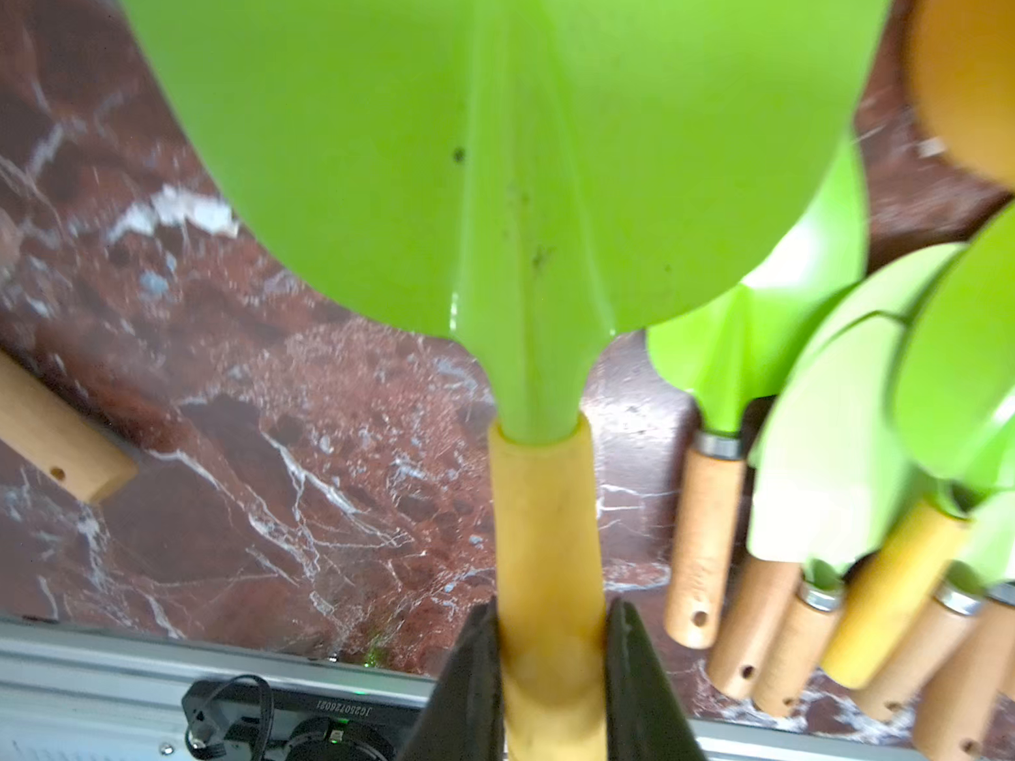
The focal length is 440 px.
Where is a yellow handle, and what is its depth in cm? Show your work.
Location: (555, 671)
Opposite edges: (497, 598), (602, 592)
Size in the image = √((602 - 497)² + (598 - 592)²) = 105 px
Real size ≈ 1.8 cm
Distance = focal length · real size / size in the image = 440 · 1.8 / 105 = 7.5 cm
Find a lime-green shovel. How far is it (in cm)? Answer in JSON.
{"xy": [725, 351], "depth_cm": 17.3}
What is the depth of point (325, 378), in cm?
19.2
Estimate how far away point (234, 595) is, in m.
0.247
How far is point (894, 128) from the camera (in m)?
0.145
